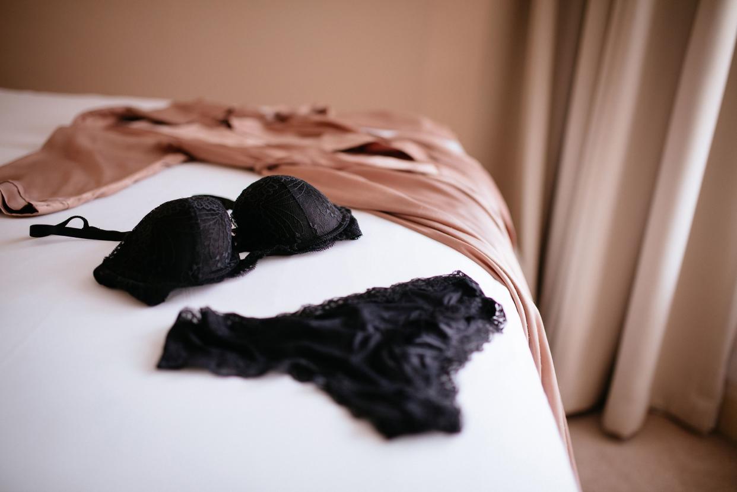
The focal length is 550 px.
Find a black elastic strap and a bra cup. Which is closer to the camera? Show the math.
Black elastic strap: at (75, 231), depth ~ 67.5 cm
Bra cup: at (172, 251), depth ~ 57.0 cm
Comparison: 57.0 < 67.5
Closer: bra cup
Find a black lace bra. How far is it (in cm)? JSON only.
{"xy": [213, 237], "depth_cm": 58.9}
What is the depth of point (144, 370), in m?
0.483
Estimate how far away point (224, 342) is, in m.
0.503
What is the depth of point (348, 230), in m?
0.705
